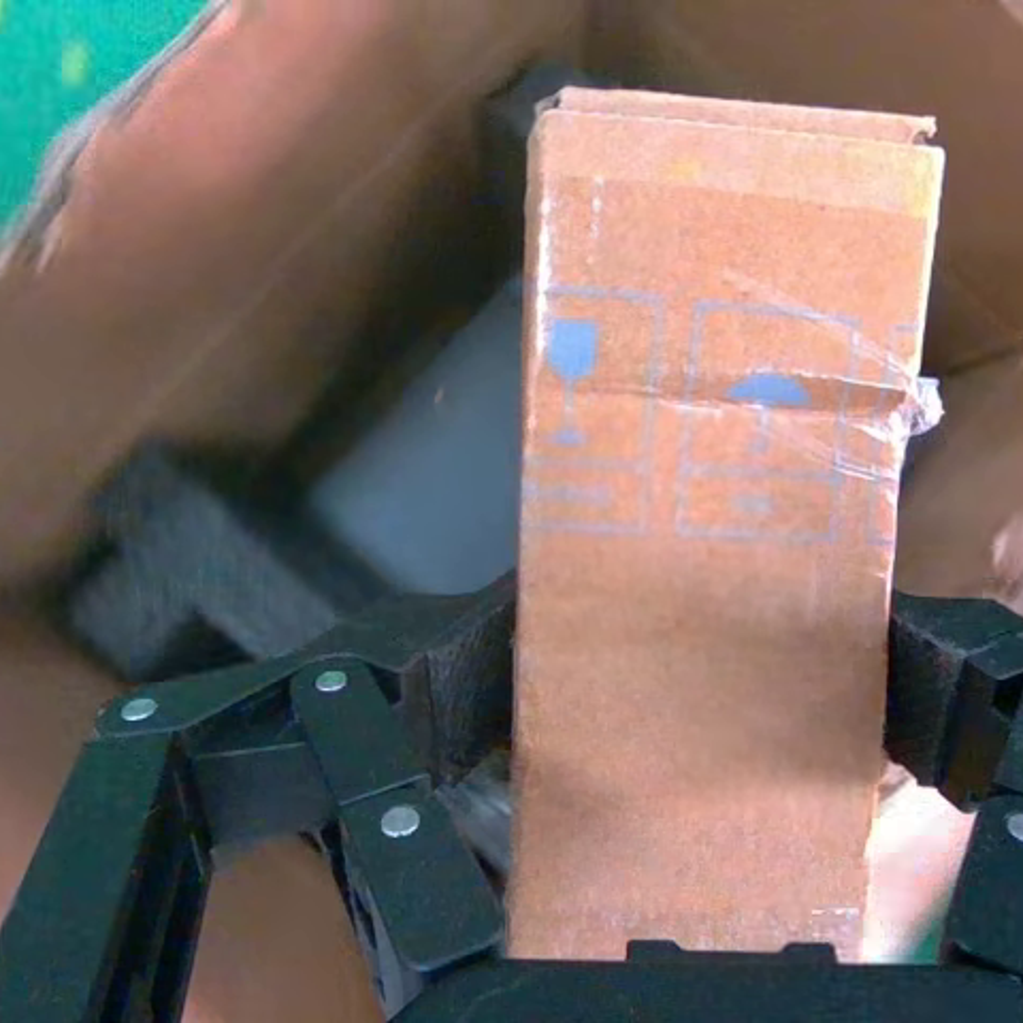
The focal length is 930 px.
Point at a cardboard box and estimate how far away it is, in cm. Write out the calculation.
Location: (734, 218)
Endpoints: (524, 520), (892, 544)
Size in pixels = sqrt((892 - 524)**2 + (544 - 520)**2) = 369 px
Actual size ~ 5.1 cm
Distance from the camera = focal length * actual size / size in pixels = 930 * 5.1 / 369 = 12.9 cm
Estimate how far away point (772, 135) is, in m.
0.119
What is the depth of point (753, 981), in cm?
7.0
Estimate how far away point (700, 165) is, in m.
0.119
